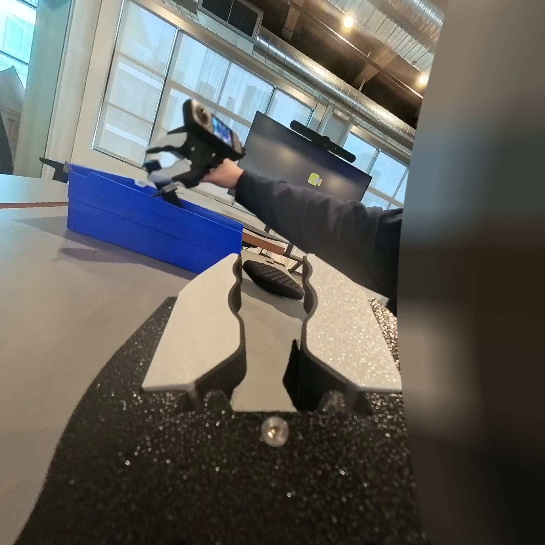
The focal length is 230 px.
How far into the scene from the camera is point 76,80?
10.113 feet

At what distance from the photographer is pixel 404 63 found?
2.75 meters

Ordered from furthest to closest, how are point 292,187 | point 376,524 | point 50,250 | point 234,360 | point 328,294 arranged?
1. point 292,187
2. point 50,250
3. point 328,294
4. point 234,360
5. point 376,524

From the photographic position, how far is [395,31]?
2002mm

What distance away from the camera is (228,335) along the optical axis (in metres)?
0.08

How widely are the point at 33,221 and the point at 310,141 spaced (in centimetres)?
294.1

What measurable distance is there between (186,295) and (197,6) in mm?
3946

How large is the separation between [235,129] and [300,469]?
455.4 cm

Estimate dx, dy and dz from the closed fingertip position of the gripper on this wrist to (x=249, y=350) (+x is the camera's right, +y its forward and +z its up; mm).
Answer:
(-27, 117, -99)

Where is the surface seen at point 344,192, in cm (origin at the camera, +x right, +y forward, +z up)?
(95.4, 301.9, 106.3)

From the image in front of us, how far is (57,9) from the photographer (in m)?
2.77

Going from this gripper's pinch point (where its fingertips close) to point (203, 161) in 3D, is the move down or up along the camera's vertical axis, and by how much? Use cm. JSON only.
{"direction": "up", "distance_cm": 19.0}

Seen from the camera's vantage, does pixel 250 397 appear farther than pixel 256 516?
Yes

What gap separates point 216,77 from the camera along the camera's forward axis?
3.60 meters

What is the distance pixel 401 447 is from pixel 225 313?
0.06 m

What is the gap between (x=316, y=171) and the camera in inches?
113.28

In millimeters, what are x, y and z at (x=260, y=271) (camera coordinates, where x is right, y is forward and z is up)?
(-28, 548, 3)

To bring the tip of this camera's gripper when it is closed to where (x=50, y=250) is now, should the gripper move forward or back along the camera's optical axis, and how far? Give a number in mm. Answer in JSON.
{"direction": "forward", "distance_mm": 149}

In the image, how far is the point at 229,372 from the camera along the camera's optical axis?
70 millimetres

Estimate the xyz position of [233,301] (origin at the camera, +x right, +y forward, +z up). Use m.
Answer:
(-0.016, 0.094, -0.012)

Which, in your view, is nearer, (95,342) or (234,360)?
(234,360)

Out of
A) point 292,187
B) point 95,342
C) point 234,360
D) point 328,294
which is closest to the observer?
point 234,360

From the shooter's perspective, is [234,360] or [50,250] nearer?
[234,360]

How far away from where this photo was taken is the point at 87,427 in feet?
0.17

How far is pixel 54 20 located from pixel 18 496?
4.89 metres

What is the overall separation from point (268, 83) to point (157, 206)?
4.47 meters

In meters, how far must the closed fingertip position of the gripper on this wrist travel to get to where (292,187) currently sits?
0.34
